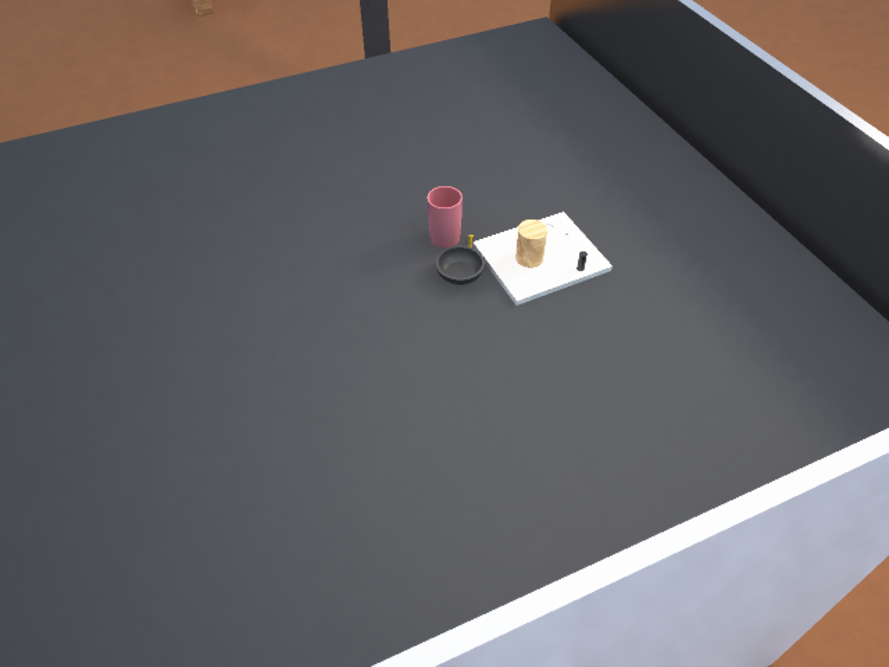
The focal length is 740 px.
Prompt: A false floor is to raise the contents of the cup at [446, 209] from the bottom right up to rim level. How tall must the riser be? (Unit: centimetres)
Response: about 7.3 centimeters

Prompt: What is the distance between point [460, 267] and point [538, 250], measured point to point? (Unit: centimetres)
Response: about 11.7 centimeters

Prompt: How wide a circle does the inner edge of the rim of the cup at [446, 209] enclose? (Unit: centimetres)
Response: about 4.7 centimeters

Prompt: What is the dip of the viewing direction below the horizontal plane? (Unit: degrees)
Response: about 50°

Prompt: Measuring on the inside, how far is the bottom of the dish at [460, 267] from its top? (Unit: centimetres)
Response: about 1.9 centimeters

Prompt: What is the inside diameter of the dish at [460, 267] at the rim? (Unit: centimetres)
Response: about 6.3 centimeters

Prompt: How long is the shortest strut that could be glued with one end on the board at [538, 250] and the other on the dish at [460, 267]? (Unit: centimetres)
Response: about 0.9 centimeters

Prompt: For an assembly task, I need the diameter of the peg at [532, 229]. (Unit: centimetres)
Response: about 4.2 centimeters

